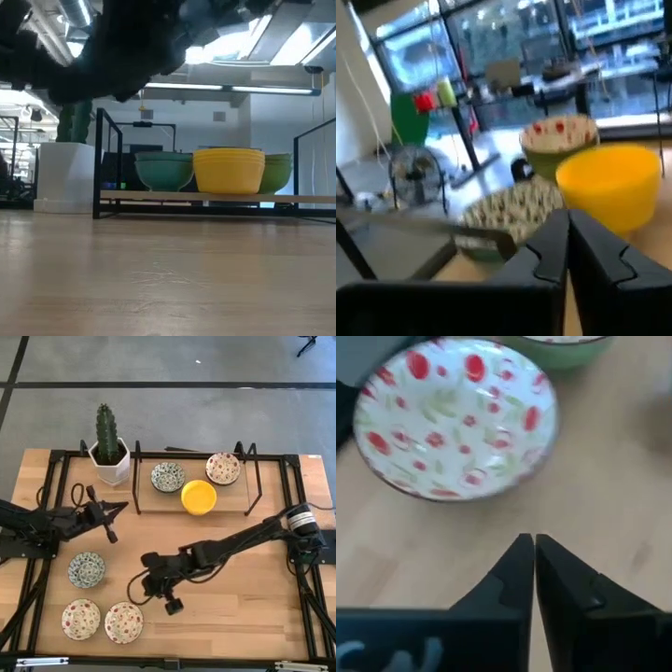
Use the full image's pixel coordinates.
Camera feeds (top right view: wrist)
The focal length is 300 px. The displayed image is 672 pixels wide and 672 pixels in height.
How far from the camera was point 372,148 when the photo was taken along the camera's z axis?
4478 millimetres

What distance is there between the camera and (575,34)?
3122 millimetres

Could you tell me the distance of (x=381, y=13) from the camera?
4.057 m

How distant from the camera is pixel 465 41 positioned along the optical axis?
12.266 feet

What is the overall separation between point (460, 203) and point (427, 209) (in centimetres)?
32.2

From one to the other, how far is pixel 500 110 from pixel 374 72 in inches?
75.86

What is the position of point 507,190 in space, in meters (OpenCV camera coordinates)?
(0.005, 0.027, 0.362)

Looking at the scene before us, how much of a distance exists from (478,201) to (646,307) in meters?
0.319

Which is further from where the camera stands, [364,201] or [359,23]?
[359,23]

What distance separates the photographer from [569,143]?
495mm

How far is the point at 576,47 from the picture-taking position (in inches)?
124.55

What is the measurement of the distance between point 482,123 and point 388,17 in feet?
5.862

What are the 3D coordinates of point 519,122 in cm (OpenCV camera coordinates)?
(19.8, -55.8, 374.8)

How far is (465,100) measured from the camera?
2.592 m

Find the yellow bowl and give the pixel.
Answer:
(608, 185)

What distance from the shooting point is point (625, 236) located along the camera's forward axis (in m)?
0.326

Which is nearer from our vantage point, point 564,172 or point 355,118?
point 564,172
